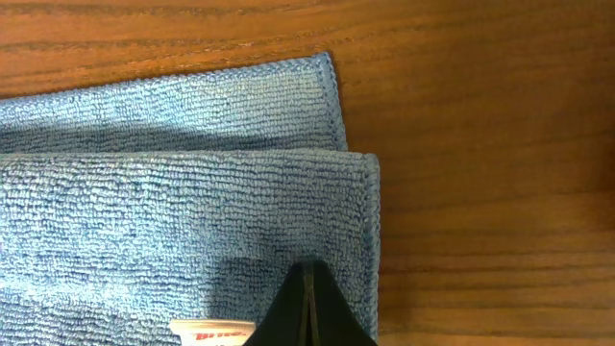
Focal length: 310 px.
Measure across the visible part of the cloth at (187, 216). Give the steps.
Real size ≈ 8.2 cm
Endpoints: (182, 76), (191, 318)
Size in pixels = √((191 − 182)² + (318 − 76)²) = 242 px
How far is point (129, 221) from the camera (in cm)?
9.8
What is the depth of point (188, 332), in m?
0.099
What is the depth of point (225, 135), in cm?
10.6
